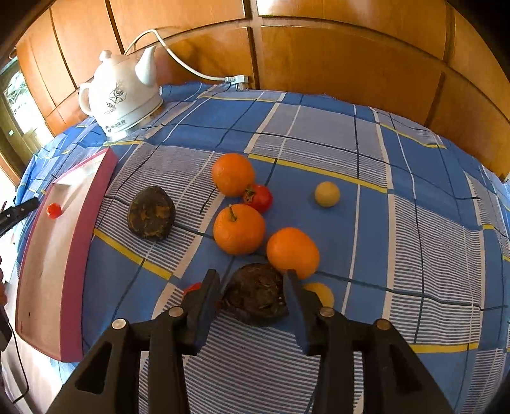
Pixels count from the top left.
Viewed from the camera, which direction does the kettle move if it trades places with the orange at column 293, row 251: left or right?
Right.
Suppose a cable pulls the small round fruit at column 327, row 194 and the kettle toward the lens at the same speed. Does the kettle arrive first?
No.
Say the kettle is blown leftward. Does it drift toward the edge or the middle of the image?
The edge.
Would the small round fruit at column 327, row 194 need a longer hook than the kettle to pull it in to the camera?
No.
